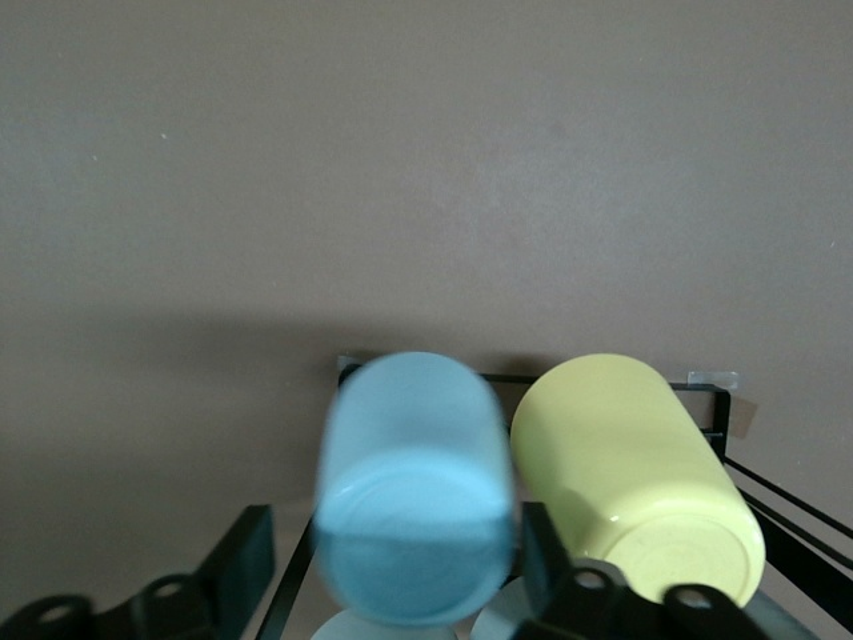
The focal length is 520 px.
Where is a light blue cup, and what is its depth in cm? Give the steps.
Pixel: (416, 499)
Endpoints: (316, 490), (513, 490)
Size in pixels = 513 - 316 = 197 px
Real size: about 5.7 cm
Depth = focal length * real size / size in pixels = 520 * 5.7 / 197 = 15.0 cm
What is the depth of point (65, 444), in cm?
30.4
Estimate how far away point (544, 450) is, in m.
0.202
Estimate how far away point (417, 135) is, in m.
0.290
